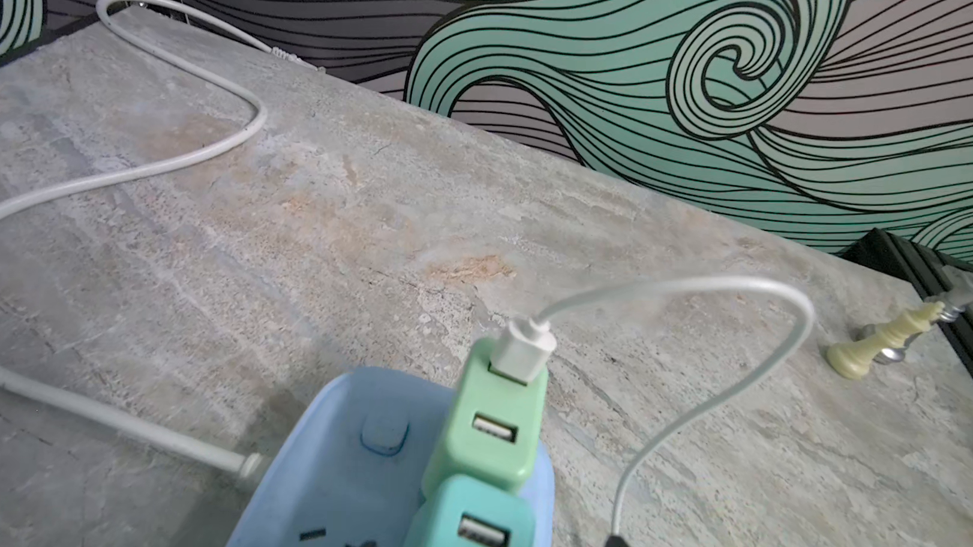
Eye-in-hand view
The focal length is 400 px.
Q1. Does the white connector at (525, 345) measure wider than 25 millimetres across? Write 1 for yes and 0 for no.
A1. 0

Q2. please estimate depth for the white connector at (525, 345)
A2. About 112 millimetres

